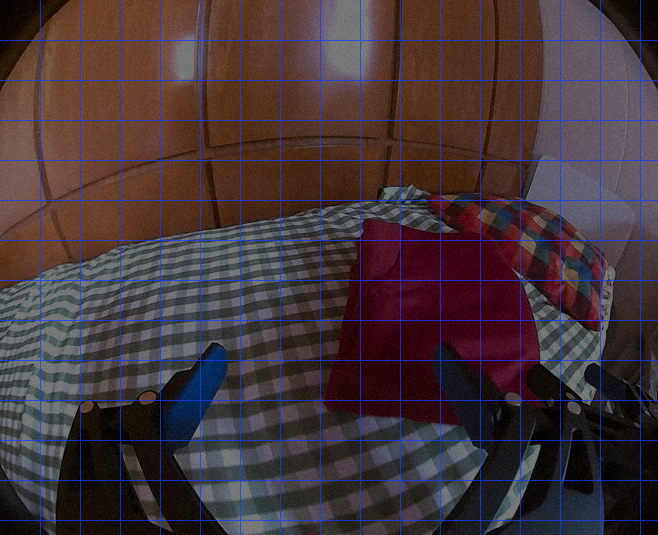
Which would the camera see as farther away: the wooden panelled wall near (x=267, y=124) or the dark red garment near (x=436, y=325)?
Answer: the wooden panelled wall
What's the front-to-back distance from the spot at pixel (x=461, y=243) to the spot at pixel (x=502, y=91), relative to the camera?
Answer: 19.1 cm
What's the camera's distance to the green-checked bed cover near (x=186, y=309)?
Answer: 27.9 cm
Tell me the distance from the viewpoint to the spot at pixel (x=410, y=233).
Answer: 32.0 cm
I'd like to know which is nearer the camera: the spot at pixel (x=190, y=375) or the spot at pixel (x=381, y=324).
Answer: the spot at pixel (x=190, y=375)
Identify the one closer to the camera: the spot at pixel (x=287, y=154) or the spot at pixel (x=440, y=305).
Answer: the spot at pixel (x=440, y=305)
